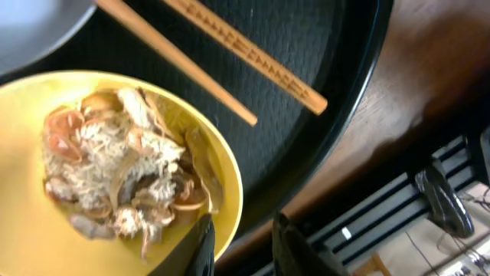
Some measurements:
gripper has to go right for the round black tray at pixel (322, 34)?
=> Yes.
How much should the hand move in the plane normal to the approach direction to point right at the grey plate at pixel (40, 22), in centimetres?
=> Left: 9.4 cm, up: 7.0 cm.
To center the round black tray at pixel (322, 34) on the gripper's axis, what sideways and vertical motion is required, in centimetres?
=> Right: 4.6 cm, up: 6.3 cm.
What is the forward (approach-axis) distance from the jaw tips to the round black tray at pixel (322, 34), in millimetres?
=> 87 mm.
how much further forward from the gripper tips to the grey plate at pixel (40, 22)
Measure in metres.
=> 0.054 m.
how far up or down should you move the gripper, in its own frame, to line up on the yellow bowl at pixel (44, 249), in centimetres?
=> Down: 3.4 cm.
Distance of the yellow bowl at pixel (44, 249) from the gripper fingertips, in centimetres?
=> 10.9 cm.
